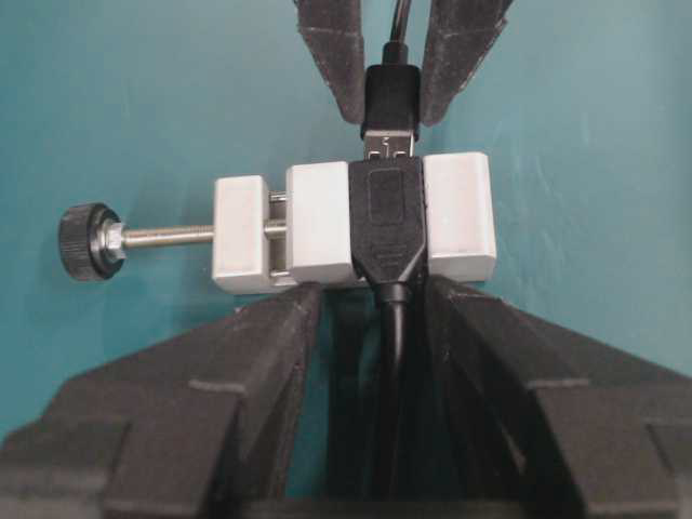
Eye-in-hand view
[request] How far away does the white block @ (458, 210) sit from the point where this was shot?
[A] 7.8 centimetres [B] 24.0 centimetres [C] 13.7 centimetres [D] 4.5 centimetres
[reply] C
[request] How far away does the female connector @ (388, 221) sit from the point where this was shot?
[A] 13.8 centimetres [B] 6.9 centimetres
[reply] A
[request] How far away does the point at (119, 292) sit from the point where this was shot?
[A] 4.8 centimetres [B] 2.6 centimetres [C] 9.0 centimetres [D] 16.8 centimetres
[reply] D
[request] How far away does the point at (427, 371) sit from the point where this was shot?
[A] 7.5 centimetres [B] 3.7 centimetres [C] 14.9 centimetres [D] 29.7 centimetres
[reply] C
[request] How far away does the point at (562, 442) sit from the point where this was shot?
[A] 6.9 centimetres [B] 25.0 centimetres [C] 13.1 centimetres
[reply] A
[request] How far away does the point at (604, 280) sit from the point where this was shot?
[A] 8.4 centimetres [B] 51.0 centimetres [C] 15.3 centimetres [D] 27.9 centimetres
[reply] C
